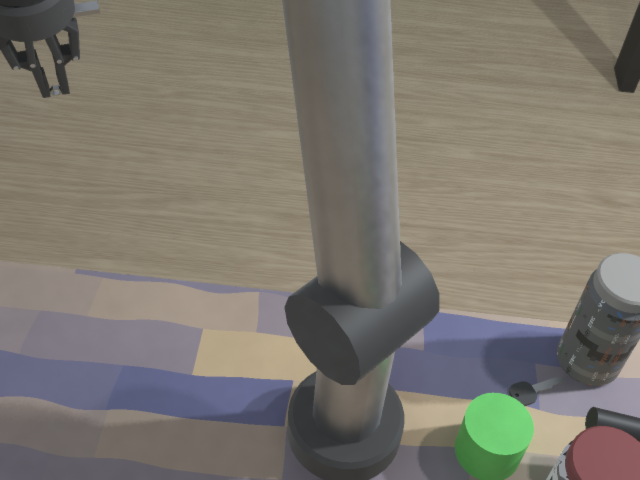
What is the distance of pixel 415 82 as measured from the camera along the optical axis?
2.06 meters

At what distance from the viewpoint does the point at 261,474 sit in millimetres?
715

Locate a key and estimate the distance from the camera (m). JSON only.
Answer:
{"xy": [531, 391], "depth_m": 0.778}

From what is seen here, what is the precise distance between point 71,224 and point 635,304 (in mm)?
1264

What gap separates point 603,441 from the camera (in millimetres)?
612

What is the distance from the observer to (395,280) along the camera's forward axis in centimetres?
56.7

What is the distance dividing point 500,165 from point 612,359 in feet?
3.85

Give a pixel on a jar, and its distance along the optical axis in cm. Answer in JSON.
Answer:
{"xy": [603, 322], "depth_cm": 71.8}

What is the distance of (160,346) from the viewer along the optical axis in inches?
31.19

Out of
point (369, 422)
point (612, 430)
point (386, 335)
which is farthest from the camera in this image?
point (369, 422)

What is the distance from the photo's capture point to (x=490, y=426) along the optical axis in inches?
27.57

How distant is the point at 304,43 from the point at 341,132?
0.06 metres

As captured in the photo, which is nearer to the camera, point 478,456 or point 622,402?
point 478,456

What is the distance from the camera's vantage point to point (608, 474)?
23.44 inches

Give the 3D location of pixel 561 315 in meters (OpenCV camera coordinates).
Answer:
(0.458, 0.143, 1.620)

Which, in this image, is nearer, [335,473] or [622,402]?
[335,473]

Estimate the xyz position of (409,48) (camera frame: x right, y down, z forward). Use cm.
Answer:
(22.5, -48.1, 214.4)

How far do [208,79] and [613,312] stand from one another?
147.8cm

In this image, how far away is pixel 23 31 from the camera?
0.72 metres
